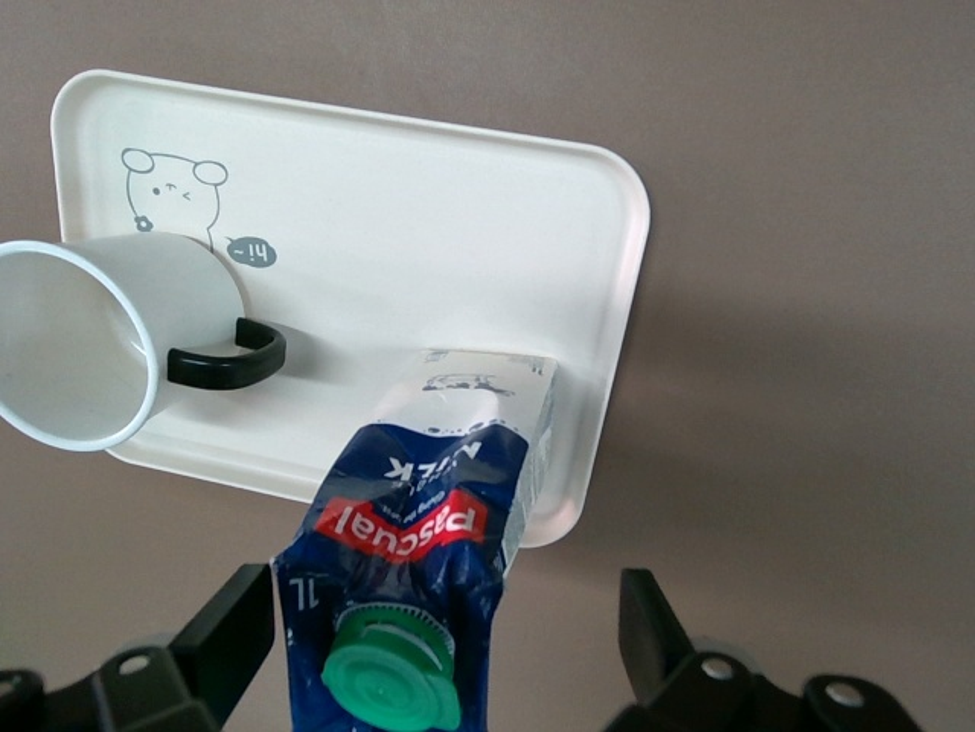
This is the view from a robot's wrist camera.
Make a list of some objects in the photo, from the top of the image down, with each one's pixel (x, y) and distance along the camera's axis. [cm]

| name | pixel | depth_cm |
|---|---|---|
| white rectangular tray | [372, 241] | 30.5 |
| white mug | [93, 331] | 31.4 |
| blue milk carton | [390, 581] | 15.1 |

